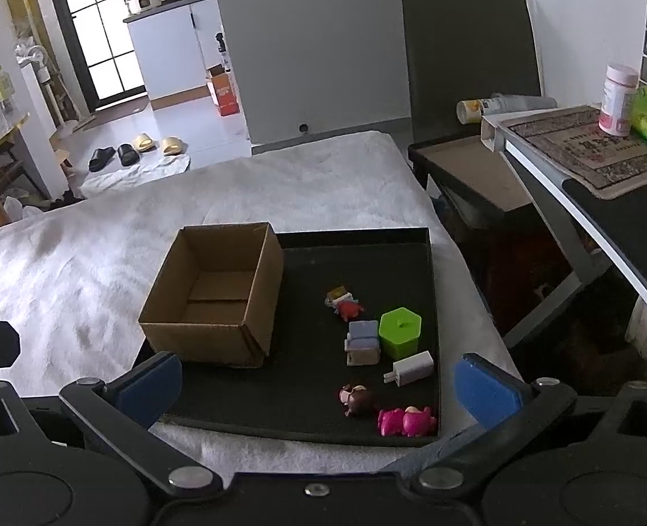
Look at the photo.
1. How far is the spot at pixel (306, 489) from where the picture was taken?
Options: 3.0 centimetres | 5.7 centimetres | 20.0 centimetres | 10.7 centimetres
5.7 centimetres
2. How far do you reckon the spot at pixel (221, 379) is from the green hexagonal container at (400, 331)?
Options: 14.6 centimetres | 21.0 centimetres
21.0 centimetres
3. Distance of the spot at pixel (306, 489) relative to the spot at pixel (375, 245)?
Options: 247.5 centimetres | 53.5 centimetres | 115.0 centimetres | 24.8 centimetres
53.5 centimetres
